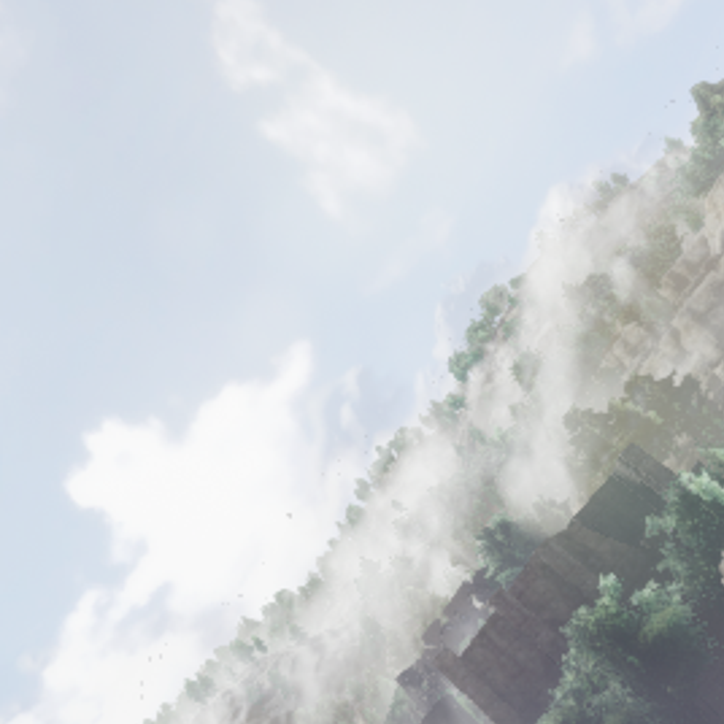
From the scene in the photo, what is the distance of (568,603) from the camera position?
5559 cm

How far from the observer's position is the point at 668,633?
149 ft

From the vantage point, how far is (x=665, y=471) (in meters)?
62.3

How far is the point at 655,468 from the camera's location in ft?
205

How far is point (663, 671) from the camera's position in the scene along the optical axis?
45.6m

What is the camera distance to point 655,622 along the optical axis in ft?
150

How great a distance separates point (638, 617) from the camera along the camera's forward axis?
151ft

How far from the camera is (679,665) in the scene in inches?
1784

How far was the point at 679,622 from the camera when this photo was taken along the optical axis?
1784 inches
